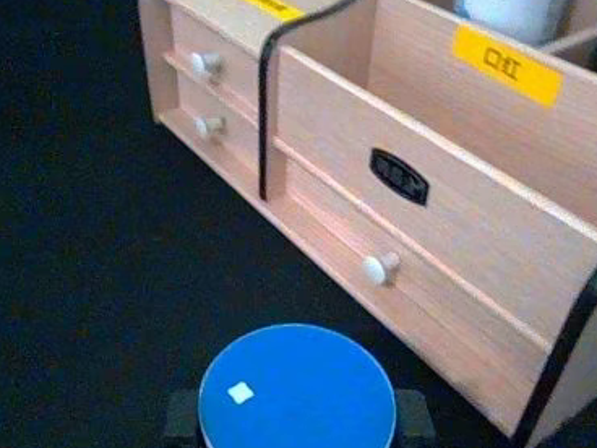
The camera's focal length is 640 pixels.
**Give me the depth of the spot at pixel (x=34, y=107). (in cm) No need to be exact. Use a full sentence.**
The estimated depth of the spot at pixel (x=34, y=107) from the camera is 41 centimetres.

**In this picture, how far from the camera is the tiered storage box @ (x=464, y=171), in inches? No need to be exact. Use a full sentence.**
The z-distance from the camera to the tiered storage box @ (x=464, y=171) is 8 inches.

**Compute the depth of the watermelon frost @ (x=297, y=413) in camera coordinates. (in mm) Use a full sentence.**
The z-distance from the camera to the watermelon frost @ (x=297, y=413) is 149 millimetres.

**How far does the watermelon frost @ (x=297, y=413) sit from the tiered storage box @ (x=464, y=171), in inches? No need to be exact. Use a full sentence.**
distance from the tiered storage box @ (x=464, y=171) to the watermelon frost @ (x=297, y=413) is roughly 4 inches

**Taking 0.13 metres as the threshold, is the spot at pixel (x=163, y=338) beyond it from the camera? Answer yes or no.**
yes

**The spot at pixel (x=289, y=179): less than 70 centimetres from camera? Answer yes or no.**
yes

